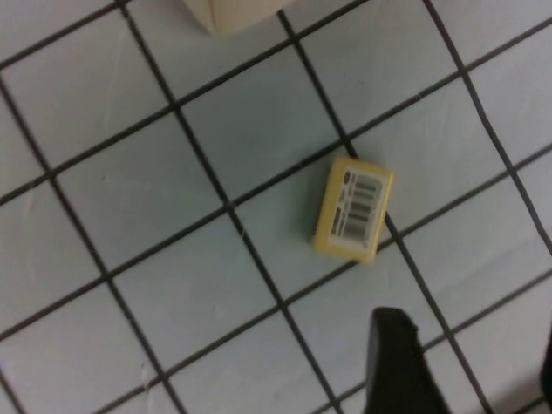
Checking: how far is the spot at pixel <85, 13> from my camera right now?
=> Approximately 20.4 centimetres
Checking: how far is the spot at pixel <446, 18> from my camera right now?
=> Approximately 21.0 centimetres
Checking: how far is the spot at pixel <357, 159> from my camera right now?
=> Approximately 20.8 centimetres
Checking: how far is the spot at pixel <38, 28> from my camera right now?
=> Approximately 20.3 centimetres
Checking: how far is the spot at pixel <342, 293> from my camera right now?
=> Approximately 21.0 centimetres
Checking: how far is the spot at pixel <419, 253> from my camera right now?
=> Approximately 21.1 centimetres
